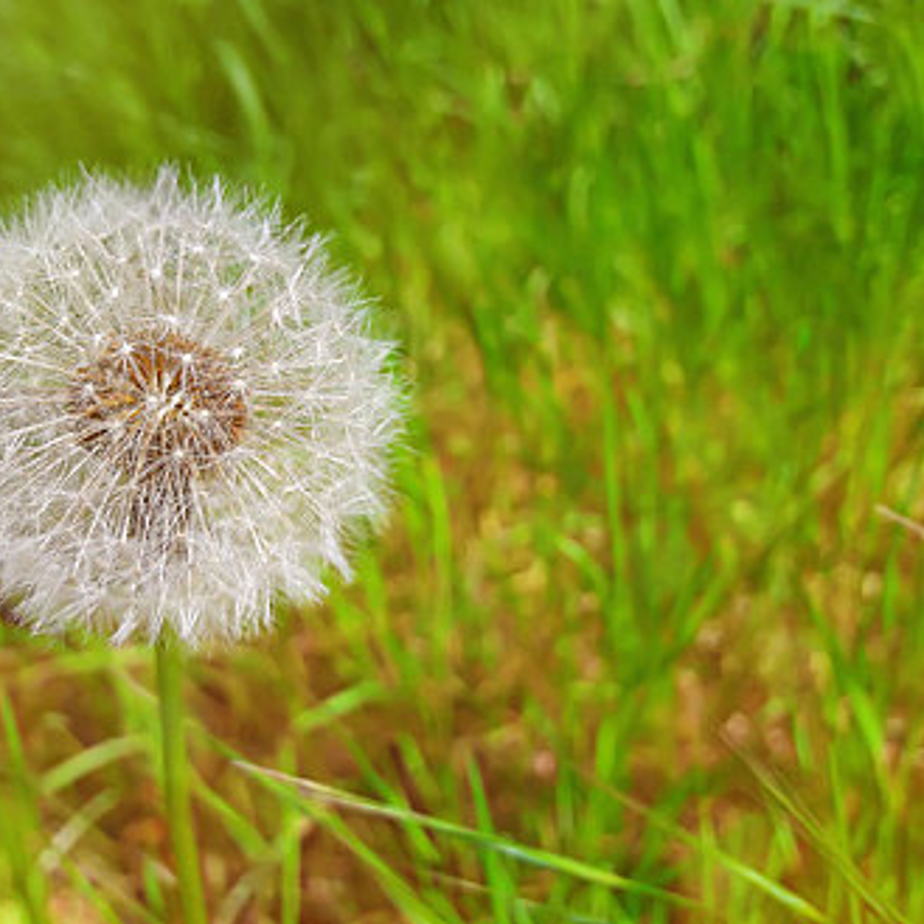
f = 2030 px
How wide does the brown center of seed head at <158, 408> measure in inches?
approximately 0.6 inches

